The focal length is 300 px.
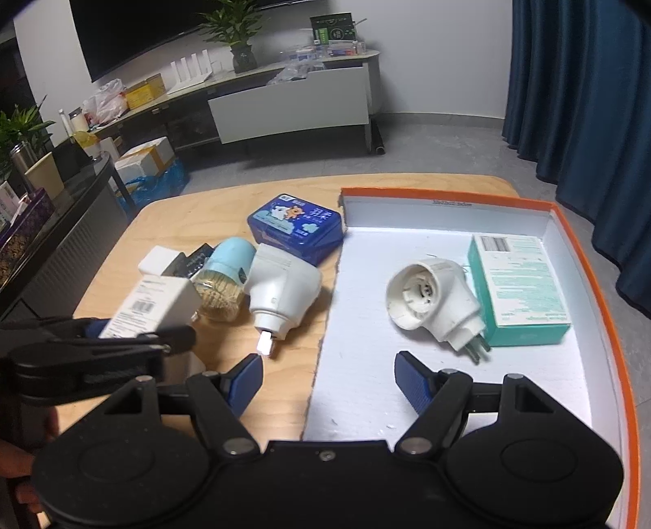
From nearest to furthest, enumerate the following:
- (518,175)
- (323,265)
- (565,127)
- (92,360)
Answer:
1. (92,360)
2. (323,265)
3. (565,127)
4. (518,175)

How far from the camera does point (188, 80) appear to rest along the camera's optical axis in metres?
1.146

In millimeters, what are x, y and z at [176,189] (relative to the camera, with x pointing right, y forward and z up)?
(-684, 1207, 439)

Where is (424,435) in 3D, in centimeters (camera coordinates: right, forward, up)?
(2.2, 6.0, -3.3)

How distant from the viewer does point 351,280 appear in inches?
10.41

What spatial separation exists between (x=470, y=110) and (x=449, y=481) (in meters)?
1.737

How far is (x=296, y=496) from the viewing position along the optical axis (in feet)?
0.141

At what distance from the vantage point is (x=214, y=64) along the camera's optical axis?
113.4cm

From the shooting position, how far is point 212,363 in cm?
23.3

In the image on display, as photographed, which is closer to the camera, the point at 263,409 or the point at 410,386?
the point at 410,386

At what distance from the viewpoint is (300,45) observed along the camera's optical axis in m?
1.099

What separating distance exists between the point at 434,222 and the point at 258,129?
0.995 m

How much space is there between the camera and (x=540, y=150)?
100.6cm

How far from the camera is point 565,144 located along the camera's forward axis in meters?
0.823

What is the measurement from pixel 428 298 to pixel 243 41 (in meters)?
1.332

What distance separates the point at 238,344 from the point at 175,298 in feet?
0.249

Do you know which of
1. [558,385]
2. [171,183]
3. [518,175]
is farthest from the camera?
[171,183]

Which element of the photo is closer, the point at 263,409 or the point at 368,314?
the point at 263,409

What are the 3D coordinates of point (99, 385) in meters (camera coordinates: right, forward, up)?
(-0.101, 0.102, -0.044)

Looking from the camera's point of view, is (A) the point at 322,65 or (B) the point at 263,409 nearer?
(B) the point at 263,409

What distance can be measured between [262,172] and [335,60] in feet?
1.871

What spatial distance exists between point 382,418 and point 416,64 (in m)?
1.563

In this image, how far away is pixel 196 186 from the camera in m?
1.245
